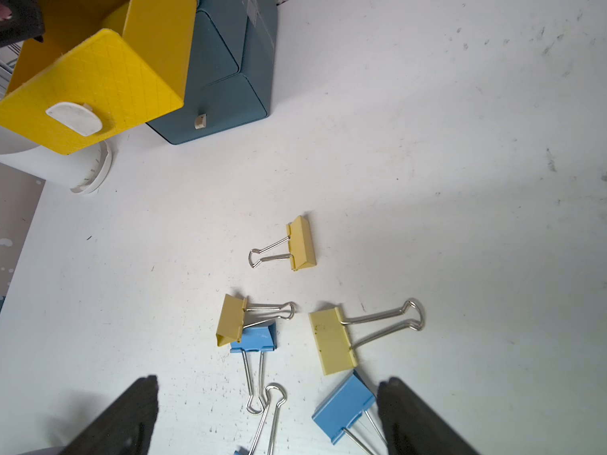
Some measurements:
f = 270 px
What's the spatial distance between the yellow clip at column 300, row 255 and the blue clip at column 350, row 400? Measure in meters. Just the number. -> 0.13
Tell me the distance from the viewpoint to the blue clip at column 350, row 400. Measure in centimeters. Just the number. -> 22
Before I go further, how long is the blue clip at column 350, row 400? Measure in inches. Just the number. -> 2
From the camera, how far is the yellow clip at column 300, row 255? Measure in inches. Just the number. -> 11
